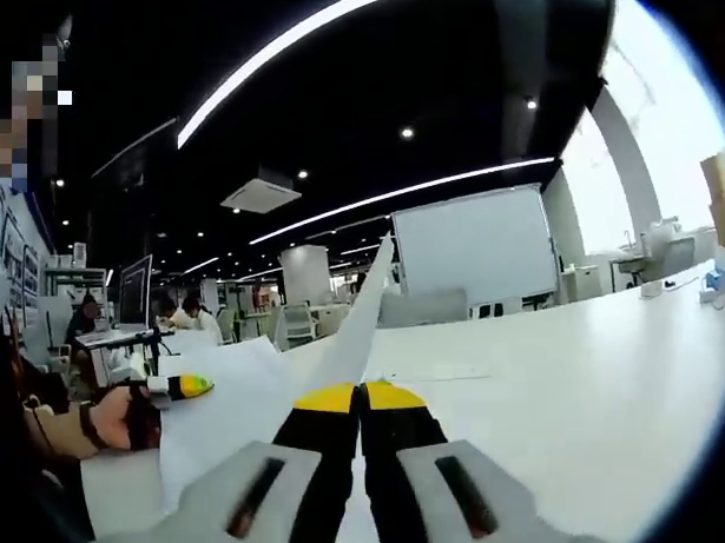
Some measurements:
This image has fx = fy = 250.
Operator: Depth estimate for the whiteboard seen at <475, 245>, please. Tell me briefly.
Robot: About 1.25 m from the camera.
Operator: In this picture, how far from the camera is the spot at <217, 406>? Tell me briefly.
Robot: Close to 0.25 m.
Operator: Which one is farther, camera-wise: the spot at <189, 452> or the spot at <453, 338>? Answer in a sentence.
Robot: The spot at <453, 338> is the farther one.
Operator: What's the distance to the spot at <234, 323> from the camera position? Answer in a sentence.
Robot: I'd estimate 2.64 m.
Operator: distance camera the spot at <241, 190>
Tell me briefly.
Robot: Around 3.00 m.
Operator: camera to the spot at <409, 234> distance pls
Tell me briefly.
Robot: Estimated at 1.37 m.
